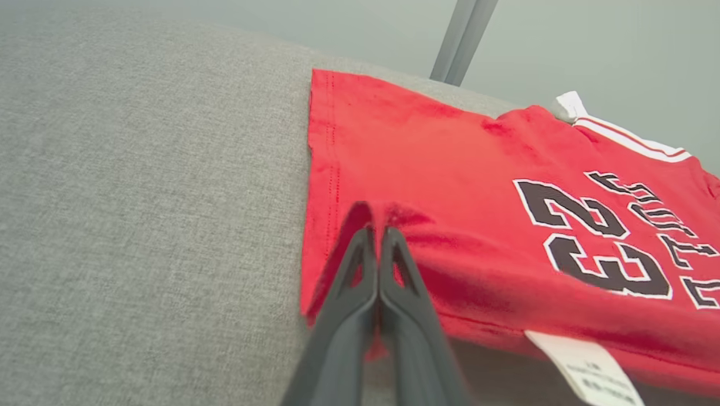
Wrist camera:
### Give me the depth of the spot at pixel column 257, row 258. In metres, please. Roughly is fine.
0.18m

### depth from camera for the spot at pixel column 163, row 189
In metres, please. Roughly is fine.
0.19m

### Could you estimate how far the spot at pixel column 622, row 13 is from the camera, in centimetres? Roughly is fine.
66cm

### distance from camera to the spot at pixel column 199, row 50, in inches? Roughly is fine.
13in

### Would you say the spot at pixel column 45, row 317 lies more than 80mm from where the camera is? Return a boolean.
true

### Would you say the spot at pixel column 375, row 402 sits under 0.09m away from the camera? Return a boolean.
false

